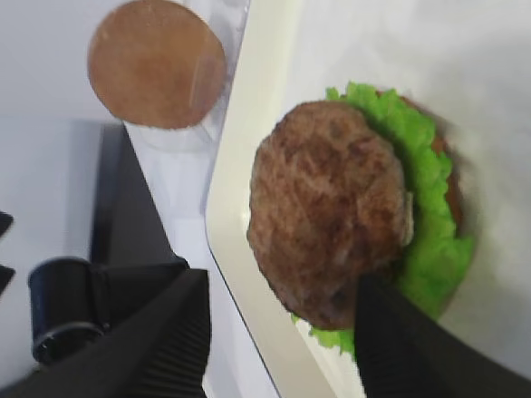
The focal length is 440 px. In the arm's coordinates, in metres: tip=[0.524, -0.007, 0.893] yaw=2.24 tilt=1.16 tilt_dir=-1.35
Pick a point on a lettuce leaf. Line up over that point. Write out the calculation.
Lettuce leaf: at (438, 257)
Going straight down, the gripper lands at: (427, 281)
Error right in the picture ≈ 0.004 m
Error up in the picture ≈ 0.008 m
Picture right, in the arm's axes = (cos(yaw), sin(yaw)) = (cos(2.24), sin(2.24)) = (-0.620, 0.784)
Picture up, in the arm's axes = (-sin(yaw), cos(yaw)) = (-0.784, -0.620)
Move = error right · picture right + error up · picture up = 0.004 · (-0.620, 0.784) + 0.008 · (-0.784, -0.620) = (-0.009, -0.002) m
Goal = tip + move = (0.524, -0.007) + (-0.009, -0.002) = (0.515, -0.009) m
Length of the move = √((-0.009)² + (-0.002)²) = 0.009 m
Already lined up (within 0.02 m)? 0.009 < 0.02, so yes
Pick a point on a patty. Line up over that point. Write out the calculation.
Patty: at (329, 211)
Going straight down, the gripper lands at: (427, 281)
Error right in the picture ≈ -0.025 m
Error up in the picture ≈ 0.023 m
Picture right, in the arm's axes = (cos(yaw), sin(yaw)) = (cos(2.24), sin(2.24)) = (-0.620, 0.784)
Picture up, in the arm's axes = (-sin(yaw), cos(yaw)) = (-0.784, -0.620)
Move = error right · picture right + error up · picture up = -0.025 · (-0.620, 0.784) + 0.023 · (-0.784, -0.620) = (-0.003, -0.034) m
Goal = tip + move = (0.524, -0.007) + (-0.003, -0.034) = (0.521, -0.041) m
Length of the move = √((-0.003)² + (-0.034)²) = 0.034 m
Already lined up (within 0.02 m)? 0.034 ≥ 0.02, so no
